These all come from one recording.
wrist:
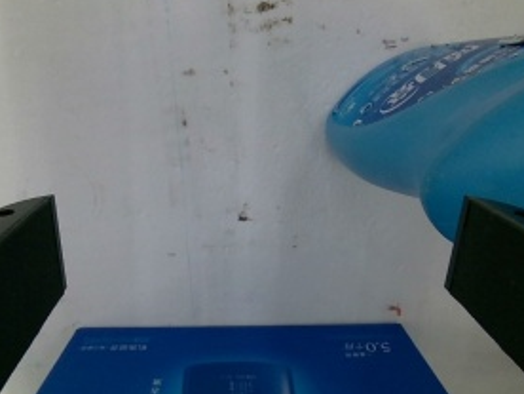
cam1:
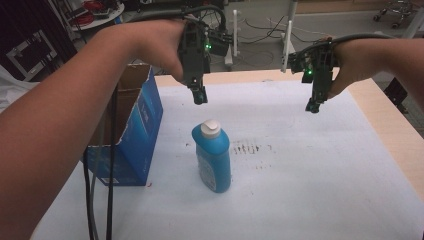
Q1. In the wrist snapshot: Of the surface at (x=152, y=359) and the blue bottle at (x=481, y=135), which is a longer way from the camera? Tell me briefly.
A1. I'd go with the surface at (x=152, y=359).

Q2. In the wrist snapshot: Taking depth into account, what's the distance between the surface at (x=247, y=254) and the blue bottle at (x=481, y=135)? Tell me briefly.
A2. Straight line: 19.7cm.

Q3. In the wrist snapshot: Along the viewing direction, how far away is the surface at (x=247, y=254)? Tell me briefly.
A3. Close to 30.0cm.

